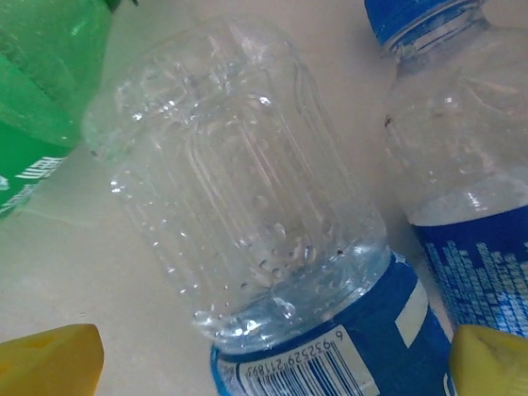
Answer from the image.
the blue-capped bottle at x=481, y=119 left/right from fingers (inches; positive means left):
-2.1
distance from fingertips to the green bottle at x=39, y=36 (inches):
3.8
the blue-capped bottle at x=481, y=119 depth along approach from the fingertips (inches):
1.1
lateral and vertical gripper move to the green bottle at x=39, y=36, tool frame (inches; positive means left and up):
+2.3, +2.8
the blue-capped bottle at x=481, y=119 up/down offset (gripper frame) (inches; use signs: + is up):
+2.0
